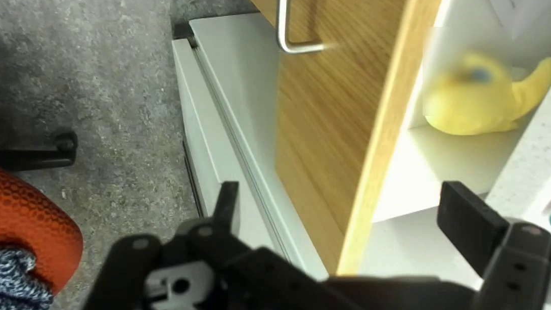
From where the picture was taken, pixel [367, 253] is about 39.4cm away.
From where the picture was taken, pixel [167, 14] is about 93.5cm away.
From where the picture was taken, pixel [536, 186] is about 24.7cm away.
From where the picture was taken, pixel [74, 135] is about 103.4cm away.
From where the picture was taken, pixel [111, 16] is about 89.5cm away.
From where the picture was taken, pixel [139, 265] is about 9.8cm away.
